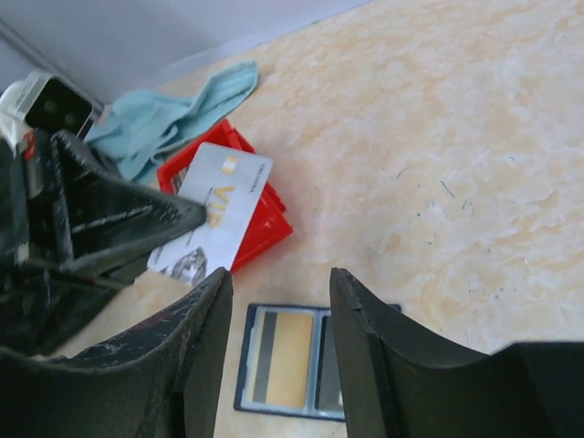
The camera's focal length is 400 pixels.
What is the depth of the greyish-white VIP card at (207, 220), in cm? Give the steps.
Real size ≈ 8.4 cm
Edge pixels: (182, 280), (238, 151)
Apparent size = sqrt((238 - 182)^2 + (280 - 151)^2) = 141 px
Distance from the camera = focal length * real size / apparent size = 400 * 8.4 / 141 = 23.8 cm
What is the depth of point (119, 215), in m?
0.240
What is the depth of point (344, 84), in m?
0.554
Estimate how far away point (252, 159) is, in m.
0.237
